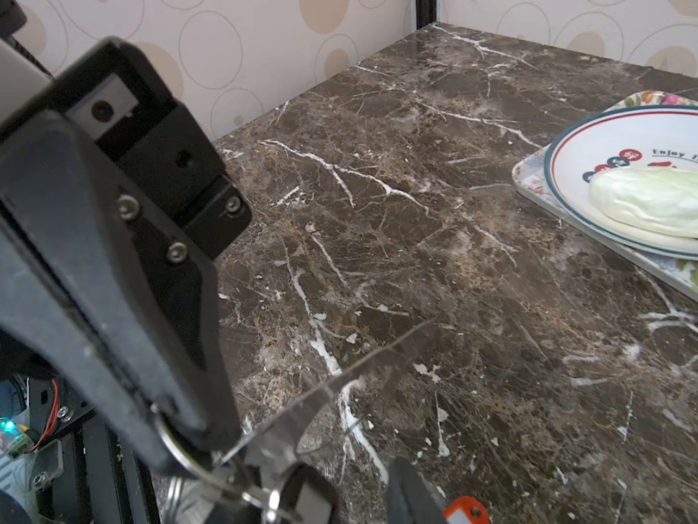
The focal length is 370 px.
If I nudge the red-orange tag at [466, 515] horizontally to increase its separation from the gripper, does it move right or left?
right
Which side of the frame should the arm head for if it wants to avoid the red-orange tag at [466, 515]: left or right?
left
